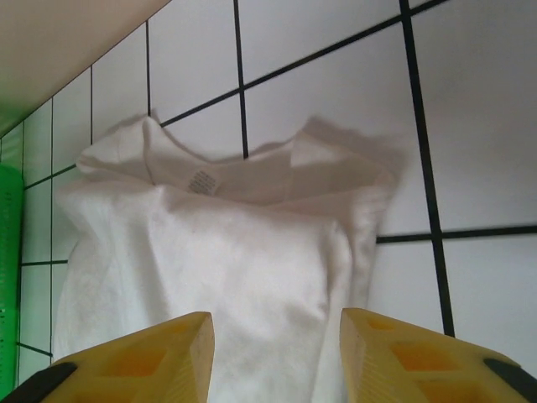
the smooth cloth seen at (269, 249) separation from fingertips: 59 mm
